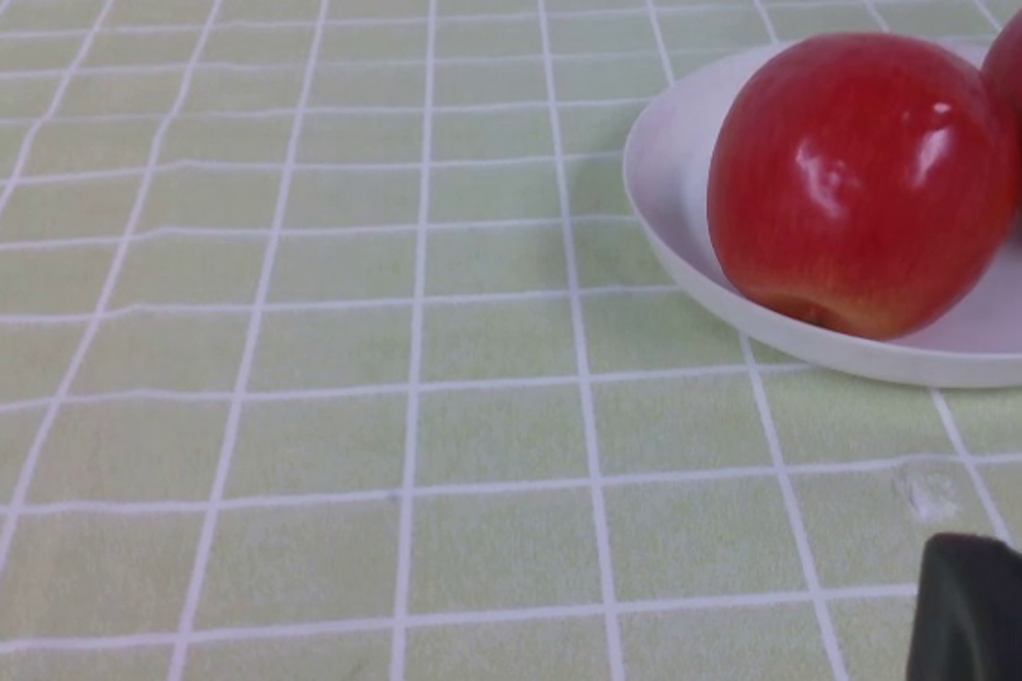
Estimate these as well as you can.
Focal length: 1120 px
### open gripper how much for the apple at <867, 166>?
8.1 cm.

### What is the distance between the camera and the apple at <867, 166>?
27.6 cm.

